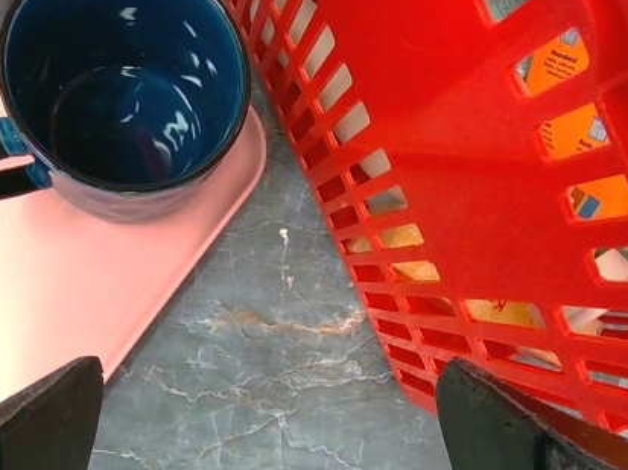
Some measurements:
If the navy mug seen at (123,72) were pushed sideways toward the image's middle, would it go left or right?
(A) right
(B) left
Answer:
A
Assuming grippers parked at each side edge of the image and the closer one picks things up, will the right gripper pick up the navy mug?
(A) no
(B) yes
Answer:
A
